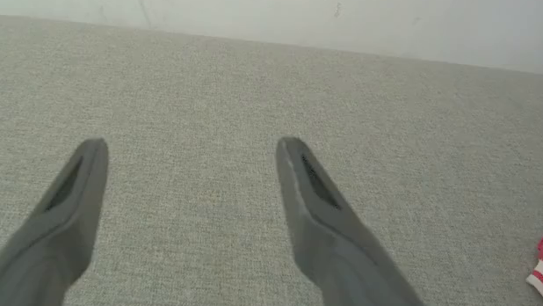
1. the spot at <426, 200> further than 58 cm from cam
no
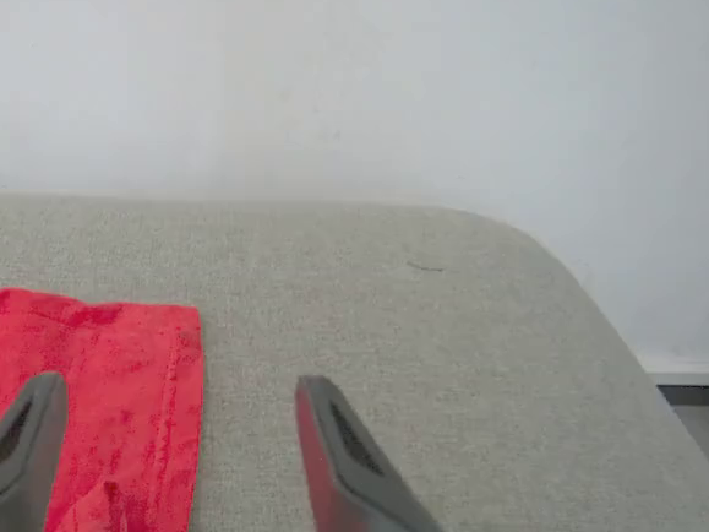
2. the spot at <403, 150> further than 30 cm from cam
yes
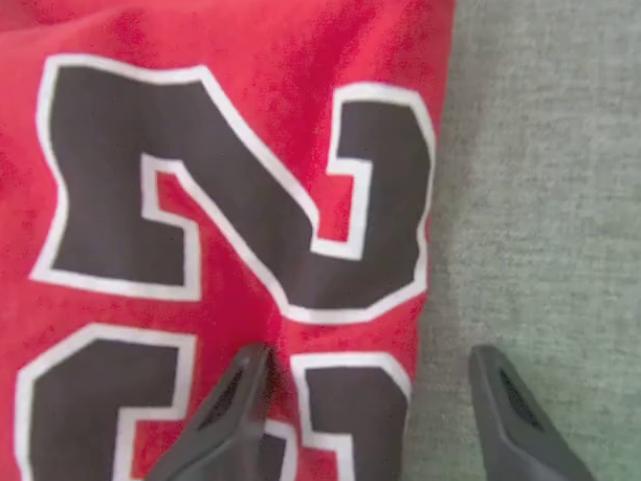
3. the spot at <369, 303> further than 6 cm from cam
yes
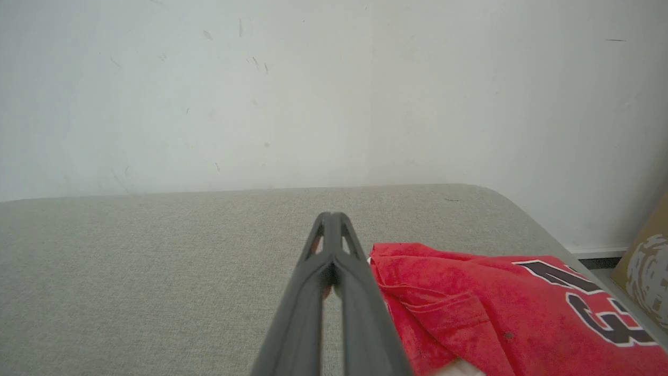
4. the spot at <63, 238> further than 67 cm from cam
no
